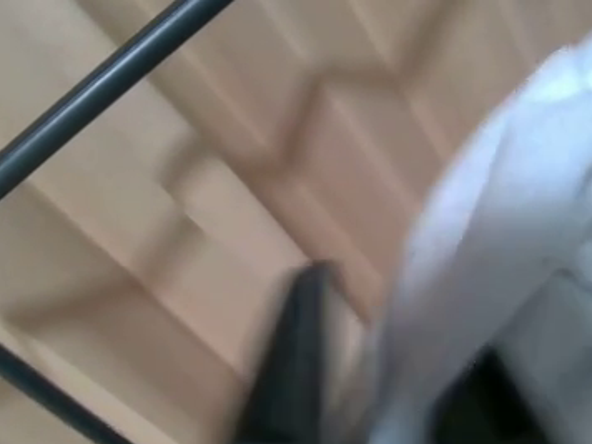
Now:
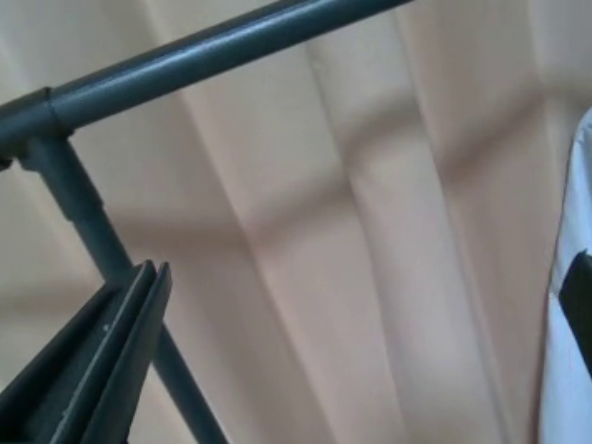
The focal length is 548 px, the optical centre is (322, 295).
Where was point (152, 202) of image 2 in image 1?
[37, 283]
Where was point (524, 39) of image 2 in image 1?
[287, 44]
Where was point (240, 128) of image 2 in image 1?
[88, 198]
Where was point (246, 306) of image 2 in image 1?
[159, 335]
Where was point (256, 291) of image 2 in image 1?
[163, 320]
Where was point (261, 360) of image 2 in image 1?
[191, 373]
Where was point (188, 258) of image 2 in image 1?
[88, 316]
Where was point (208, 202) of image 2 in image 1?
[89, 265]
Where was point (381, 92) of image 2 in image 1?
[171, 139]
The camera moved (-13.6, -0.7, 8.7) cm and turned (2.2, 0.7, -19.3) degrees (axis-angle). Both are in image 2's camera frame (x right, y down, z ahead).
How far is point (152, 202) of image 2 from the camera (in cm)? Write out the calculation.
Match in image 1: (37, 283)
Lens distortion: small
Without the rotation = (37, 283) rotated by (-2.2, -0.7, 19.3) degrees = (46, 209)
Disparity in x = 46 - 152 = -106 px
Pixels from centre = 46 - 322 = -276 px
Depth = (focal length * move right - pixels from centre * move ahead) / disparity = (548 * (-13.6) - (-276) * 8.7) / (-106) = (-7452.8 - (-2401.2)) / (-106) = -5051.6 / (-106) = 47.7 cm
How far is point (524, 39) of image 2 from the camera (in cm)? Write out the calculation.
Match in image 1: (287, 44)
Lens distortion: small
Without the rotation = (287, 44) rotated by (-2.2, -0.7, 19.3) degrees = (361, 70)
Disparity in x = 361 - 524 = -163 px
Pixels from centre = 361 - 322 = 39 px
Depth = (focal length * move right - pixels from centre * move ahead) / disparity = (548 * (-13.6) - 39 * 8.7) / (-163) = (-7452.8 - 339.3) / (-163) = -7792.1 / (-163) = 47.8 cm
